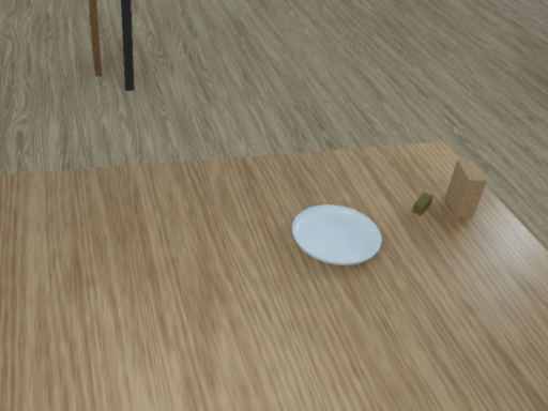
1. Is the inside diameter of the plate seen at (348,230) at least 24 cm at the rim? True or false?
false
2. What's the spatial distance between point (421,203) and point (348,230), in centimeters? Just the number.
17
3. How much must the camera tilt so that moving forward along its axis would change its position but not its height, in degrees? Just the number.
37
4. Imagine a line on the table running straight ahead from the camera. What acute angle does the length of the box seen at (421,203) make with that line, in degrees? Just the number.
29
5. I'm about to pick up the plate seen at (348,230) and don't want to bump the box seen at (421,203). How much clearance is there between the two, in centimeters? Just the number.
11
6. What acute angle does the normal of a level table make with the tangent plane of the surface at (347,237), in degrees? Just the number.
90
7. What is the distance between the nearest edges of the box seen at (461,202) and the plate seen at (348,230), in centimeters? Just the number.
18
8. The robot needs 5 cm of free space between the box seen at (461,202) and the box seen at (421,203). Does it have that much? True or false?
false
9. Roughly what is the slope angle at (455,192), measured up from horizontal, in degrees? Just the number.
90
